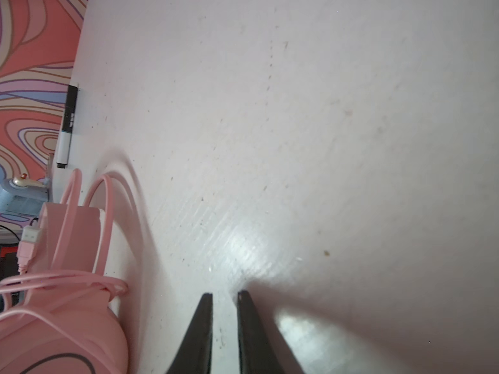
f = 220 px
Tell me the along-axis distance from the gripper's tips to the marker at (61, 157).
About 322 mm.
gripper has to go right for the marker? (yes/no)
no
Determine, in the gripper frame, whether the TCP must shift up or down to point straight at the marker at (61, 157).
Down.
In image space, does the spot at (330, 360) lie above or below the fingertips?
Below.
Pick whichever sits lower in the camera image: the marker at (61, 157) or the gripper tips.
The gripper tips.
